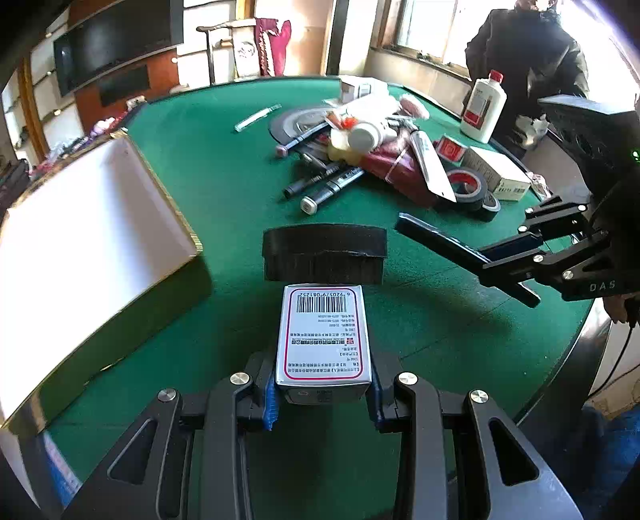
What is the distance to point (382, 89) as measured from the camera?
302 mm

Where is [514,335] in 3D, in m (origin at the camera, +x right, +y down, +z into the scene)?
(0.166, 0.055, 0.157)

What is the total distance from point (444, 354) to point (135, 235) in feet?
0.871

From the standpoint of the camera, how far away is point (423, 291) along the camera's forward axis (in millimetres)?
174

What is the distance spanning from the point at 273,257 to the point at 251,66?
1276 mm

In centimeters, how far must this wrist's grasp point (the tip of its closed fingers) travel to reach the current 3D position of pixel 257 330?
4.2

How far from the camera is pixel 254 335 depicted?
0.475 ft

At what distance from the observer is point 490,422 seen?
0.052m

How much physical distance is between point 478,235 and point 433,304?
0.380ft

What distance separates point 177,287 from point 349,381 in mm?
106

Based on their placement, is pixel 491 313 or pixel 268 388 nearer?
pixel 268 388

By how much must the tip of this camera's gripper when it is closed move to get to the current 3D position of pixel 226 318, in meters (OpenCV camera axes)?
(-0.061, -0.005, 0.018)

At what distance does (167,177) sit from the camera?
0.229 m

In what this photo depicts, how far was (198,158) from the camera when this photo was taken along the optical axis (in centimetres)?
25.2

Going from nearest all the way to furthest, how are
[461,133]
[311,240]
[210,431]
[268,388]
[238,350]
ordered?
[210,431]
[268,388]
[311,240]
[238,350]
[461,133]

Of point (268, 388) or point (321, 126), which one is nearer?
point (268, 388)

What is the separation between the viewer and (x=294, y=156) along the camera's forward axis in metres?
0.262

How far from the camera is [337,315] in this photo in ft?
0.319

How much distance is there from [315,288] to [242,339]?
0.068 metres

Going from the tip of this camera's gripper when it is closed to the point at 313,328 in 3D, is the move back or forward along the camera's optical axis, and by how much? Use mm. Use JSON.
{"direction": "back", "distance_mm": 37}

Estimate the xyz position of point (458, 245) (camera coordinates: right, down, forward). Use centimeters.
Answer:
(9.8, -1.8, 15.5)

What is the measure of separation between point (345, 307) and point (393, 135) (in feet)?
0.872

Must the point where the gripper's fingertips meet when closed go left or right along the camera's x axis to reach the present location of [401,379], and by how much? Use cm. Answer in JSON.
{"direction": "right", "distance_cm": 2.8}

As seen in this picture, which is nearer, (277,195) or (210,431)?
(210,431)

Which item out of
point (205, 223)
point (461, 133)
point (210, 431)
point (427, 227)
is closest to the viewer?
point (210, 431)

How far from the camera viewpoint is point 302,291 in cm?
10.5

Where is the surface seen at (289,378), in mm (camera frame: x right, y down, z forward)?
(-11, 38, 81)
